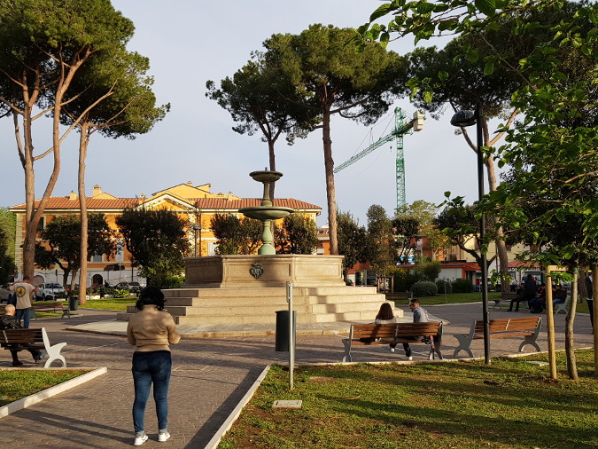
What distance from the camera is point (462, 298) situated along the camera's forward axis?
33623mm

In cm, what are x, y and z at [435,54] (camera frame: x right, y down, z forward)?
(680, -846, 3039)

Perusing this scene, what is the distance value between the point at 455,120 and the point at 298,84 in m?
21.3

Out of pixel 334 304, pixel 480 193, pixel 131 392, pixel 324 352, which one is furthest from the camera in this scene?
pixel 334 304

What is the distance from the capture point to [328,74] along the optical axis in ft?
100

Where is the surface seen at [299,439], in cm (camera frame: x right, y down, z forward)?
(1, 179, 506)

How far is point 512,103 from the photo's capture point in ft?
16.5

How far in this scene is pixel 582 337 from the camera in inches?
515

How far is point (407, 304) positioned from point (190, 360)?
70.6 ft

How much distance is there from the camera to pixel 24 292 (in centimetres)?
1192

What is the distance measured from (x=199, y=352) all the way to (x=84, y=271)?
22.2 meters

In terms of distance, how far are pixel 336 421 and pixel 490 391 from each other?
2384 mm

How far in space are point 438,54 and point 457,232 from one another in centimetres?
2668

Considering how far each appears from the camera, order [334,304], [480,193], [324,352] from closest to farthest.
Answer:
[480,193]
[324,352]
[334,304]

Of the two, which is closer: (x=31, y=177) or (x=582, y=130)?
(x=582, y=130)

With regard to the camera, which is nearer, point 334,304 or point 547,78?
point 547,78

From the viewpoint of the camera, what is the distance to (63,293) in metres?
45.0

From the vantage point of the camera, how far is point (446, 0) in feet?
12.0

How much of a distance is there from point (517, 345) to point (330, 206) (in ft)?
65.2

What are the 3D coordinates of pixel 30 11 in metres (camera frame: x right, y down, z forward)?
(-10.58, -8.36, 23.70)

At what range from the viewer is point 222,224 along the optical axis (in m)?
48.5

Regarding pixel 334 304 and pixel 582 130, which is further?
pixel 334 304

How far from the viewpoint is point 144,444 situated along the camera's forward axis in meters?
5.00
